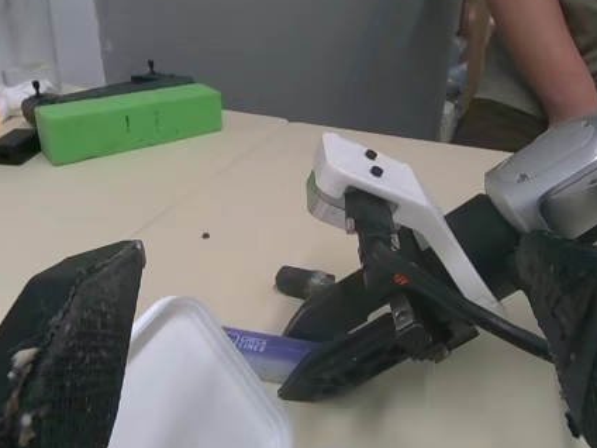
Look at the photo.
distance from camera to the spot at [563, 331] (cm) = 8.8
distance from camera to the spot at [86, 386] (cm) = 7.4
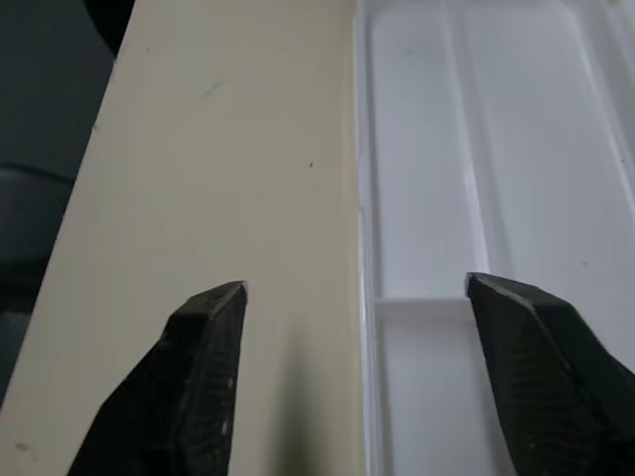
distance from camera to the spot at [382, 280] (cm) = 13.7
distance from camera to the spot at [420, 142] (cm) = 15.8
